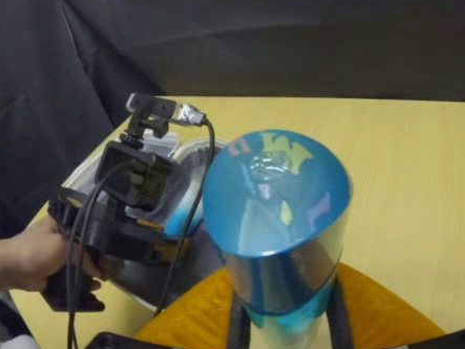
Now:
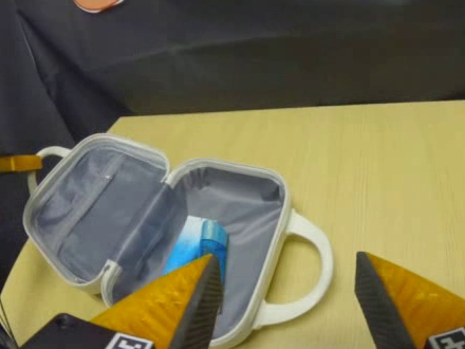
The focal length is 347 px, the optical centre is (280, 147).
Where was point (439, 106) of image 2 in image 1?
[463, 105]
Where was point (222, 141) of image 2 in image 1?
[240, 125]
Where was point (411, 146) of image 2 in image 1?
[425, 144]
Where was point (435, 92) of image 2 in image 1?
[462, 90]
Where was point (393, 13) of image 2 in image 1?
[417, 3]
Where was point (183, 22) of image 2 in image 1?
[210, 8]
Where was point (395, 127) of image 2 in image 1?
[413, 123]
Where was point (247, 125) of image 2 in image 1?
[267, 111]
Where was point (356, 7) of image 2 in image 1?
out of view
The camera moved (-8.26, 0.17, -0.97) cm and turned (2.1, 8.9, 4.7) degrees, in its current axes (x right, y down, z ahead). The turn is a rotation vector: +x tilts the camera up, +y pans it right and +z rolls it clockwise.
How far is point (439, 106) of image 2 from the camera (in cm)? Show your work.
Match in image 1: (463, 105)
Lens distortion: too large to triangulate
Estimated depth ≈ 69.9 cm
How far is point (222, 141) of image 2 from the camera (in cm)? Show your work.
Match in image 1: (240, 125)
Lens distortion: small
With the camera's turn undone = (240, 125) rotated by (-2.1, -8.9, -4.7) degrees = (183, 143)
Shift in x = 183 − 222 = -39 px
Pixels from centre = 183 − 280 = -97 px
Depth = (focal length × move right − pixels from centre × move ahead) / shift = (347 × (-8.26) − (-97) × (-0.97)) / (-39) = (-2866.22 − 94.09) / (-39) = -2960.31 / (-39) = 75.9 cm
